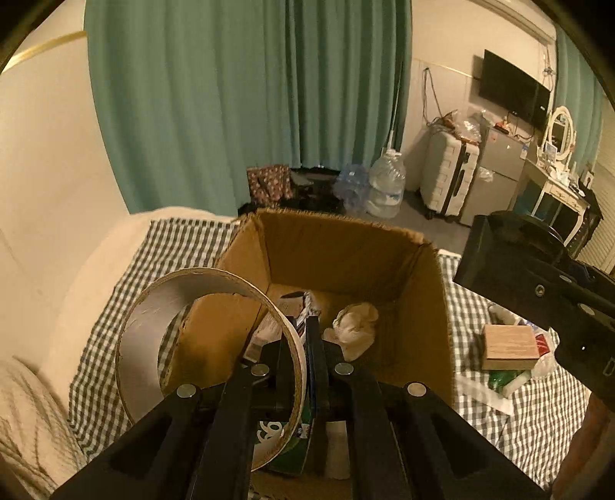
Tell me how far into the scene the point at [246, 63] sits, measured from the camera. Approx. 90 cm.
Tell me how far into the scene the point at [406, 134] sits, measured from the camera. Approx. 147 cm.
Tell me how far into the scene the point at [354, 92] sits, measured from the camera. Approx. 139 cm.
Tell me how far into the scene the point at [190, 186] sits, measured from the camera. Approx. 81 cm.
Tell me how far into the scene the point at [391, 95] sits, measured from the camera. Approx. 131 cm.
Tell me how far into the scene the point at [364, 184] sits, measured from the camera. Approx. 141 cm.
